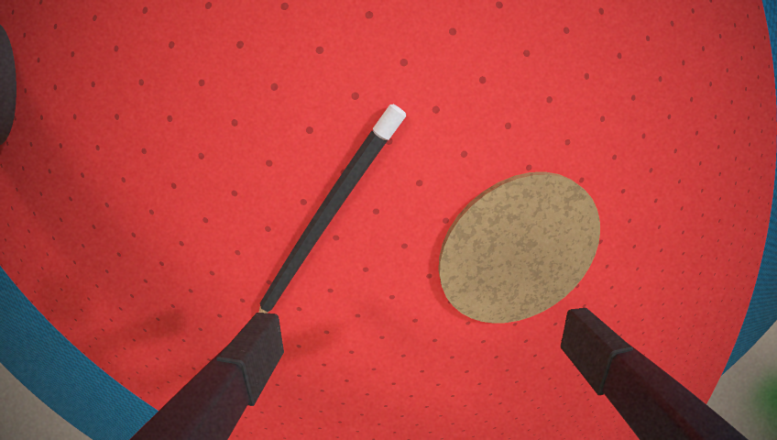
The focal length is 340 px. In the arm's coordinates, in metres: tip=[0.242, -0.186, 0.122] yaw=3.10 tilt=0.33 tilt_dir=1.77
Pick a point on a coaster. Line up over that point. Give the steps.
Coaster: pixel (519, 247)
Where the gripper would land: (406, 237)
Offset right in the image ≈ 0.060 m
Offset up in the image ≈ -0.007 m
Image right, in the arm's axes = (cos(yaw), sin(yaw)) = (cos(3.10), sin(3.10)) = (-0.999, 0.042)
Image up, in the arm's axes = (-sin(yaw), cos(yaw)) = (-0.042, -0.999)
Move = offset right · image right + offset up · image up = 0.060 · (-0.999, 0.042) + (-0.007) · (-0.042, -0.999) = (-0.060, 0.010) m
Goal = tip + move = (0.242, -0.186) + (-0.060, 0.010) = (0.182, -0.176) m
Length of the move = √((-0.060)² + 0.010²) = 0.061 m
Lined up already (within 0.02 m)? 0.061 ≥ 0.02, so no
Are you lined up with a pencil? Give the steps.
Pencil: pixel (333, 203)
Where the gripper would land: (406, 237)
Offset right in the image ≈ -0.034 m
Offset up in the image ≈ 0.025 m
Image right, in the arm's axes = (cos(yaw), sin(yaw)) = (cos(3.10), sin(3.10)) = (-0.999, 0.042)
Image up, in the arm's axes = (-sin(yaw), cos(yaw)) = (-0.042, -0.999)
Move = offset right · image right + offset up · image up = -0.034 · (-0.999, 0.042) + 0.025 · (-0.042, -0.999) = (0.033, -0.026) m
Goal = tip + move = (0.242, -0.186) + (0.033, -0.026) = (0.275, -0.212) m
Length of the move = √(0.033² + (-0.026)²) = 0.042 m
Lined up (within 0.02 m)? 0.042 ≥ 0.02, so no
